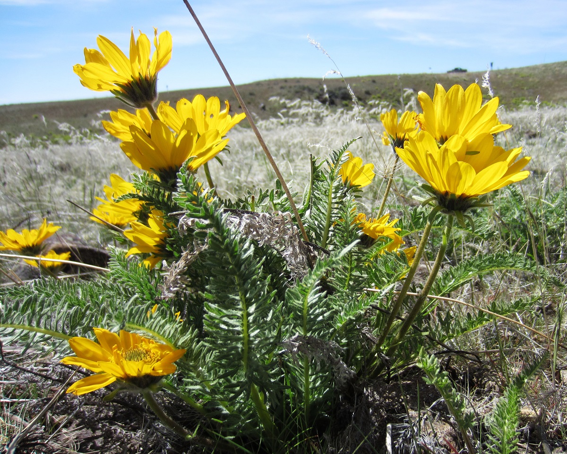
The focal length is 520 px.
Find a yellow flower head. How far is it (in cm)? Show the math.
Position in the image: (462, 167)
Edges: (400, 157), (528, 174)
Size in the image = sqrt((528 - 400)**2 + (174 - 157)**2) = 129 px
Real size ~ 6.3 cm
Depth = focal length * real size / size in the image = 520 * 6.3 / 129 = 25.4 cm
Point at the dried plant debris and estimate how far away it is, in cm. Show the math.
Position in the image: (320, 354)
Edges: (288, 338), (355, 374)
Size in the image = sqrt((355 - 288)**2 + (374 - 338)**2) = 76 px
Real size ~ 3.8 cm
Depth = focal length * real size / size in the image = 520 * 3.8 / 76 = 26.0 cm
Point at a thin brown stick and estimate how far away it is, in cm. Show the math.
Position in the image: (477, 309)
Edges: (365, 288), (566, 346)
Size in the image = sqrt((566 - 365)**2 + (346 - 288)**2) = 209 px
Real size ~ 12.5 cm
Depth = focal length * real size / size in the image = 520 * 12.5 / 209 = 31.1 cm
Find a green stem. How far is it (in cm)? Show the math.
Position in the image: (420, 297)
Edges: (375, 377), (452, 216)
Size in the image = sqrt((452 - 375)**2 + (377 - 216)**2) = 178 px
Real size ~ 9.6 cm
Depth = focal length * real size / size in the image = 520 * 9.6 / 178 = 28.0 cm
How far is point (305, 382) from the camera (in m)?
0.28
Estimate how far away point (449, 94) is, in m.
0.28
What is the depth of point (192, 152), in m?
0.31
